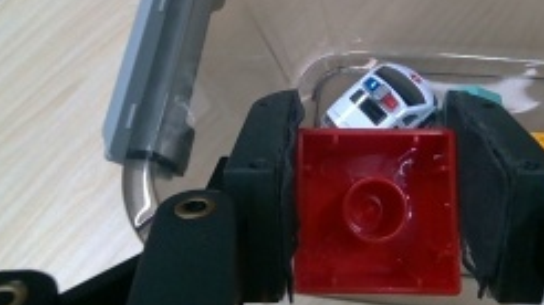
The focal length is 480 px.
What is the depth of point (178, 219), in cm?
6.9
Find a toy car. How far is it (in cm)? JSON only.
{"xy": [388, 102], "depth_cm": 24.4}
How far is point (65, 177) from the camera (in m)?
0.30
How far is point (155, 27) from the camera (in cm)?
19.5
